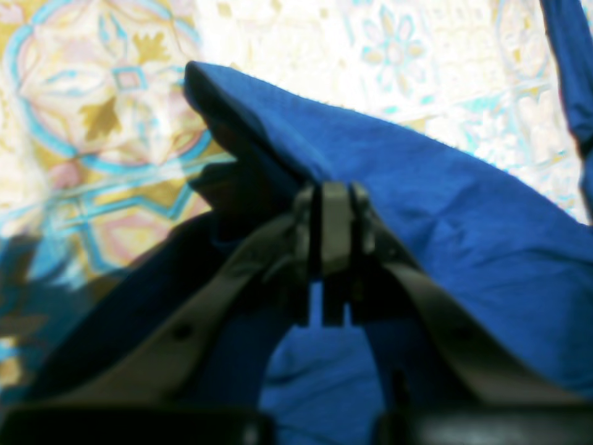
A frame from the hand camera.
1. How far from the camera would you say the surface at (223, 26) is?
0.186 m
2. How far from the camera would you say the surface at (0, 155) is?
0.146 m
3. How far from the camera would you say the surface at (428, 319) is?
0.064 m
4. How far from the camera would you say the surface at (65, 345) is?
0.144 m
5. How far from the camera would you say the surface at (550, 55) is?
0.321 m
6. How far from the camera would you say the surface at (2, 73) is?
0.148 m
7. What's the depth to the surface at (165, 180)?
0.169 m
